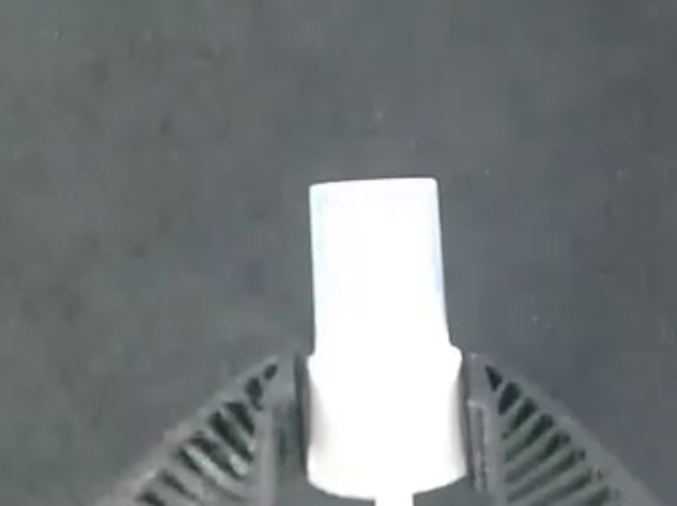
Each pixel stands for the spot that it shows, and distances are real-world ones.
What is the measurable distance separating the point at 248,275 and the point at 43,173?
0.217 feet

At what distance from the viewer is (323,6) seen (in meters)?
0.260

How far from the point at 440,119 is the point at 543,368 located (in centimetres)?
8.1

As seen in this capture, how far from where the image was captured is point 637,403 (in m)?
0.257

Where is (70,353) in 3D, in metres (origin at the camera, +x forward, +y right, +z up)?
(0.266, -0.078, -0.029)

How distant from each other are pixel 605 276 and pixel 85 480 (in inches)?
6.49

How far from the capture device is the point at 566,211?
257 millimetres

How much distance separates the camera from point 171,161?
0.263 meters

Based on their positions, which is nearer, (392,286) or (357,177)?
(392,286)

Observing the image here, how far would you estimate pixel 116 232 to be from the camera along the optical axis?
10.42 inches

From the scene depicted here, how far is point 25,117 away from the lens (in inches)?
10.48

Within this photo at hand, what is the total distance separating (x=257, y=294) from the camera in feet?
0.858

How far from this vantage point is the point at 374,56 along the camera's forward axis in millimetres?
260

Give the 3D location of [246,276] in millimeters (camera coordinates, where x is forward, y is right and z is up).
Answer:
(262, -27, -7)

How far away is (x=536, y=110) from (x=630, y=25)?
3.8cm

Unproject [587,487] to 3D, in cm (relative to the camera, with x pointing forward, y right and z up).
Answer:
(10.0, 2.9, -2.8)

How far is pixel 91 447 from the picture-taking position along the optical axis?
0.265 meters

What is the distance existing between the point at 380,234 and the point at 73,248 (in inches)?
6.48

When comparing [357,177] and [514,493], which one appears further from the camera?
[357,177]

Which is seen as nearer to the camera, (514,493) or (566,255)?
(514,493)

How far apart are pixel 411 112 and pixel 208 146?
61 millimetres
